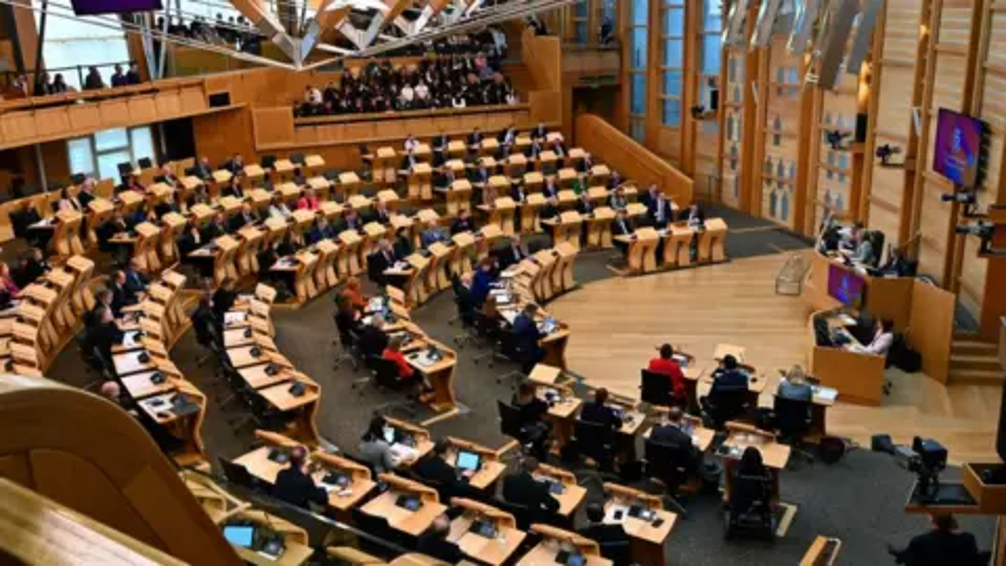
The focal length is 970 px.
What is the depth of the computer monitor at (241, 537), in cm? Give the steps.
Edge pixels: (222, 533), (255, 533)
Physical span ~ 20.9 cm
Apparent span = 255 - 222 = 33 px
Depth = focal length * physical span / apparent span = 970 * 20.9 / 33 = 614.3 cm
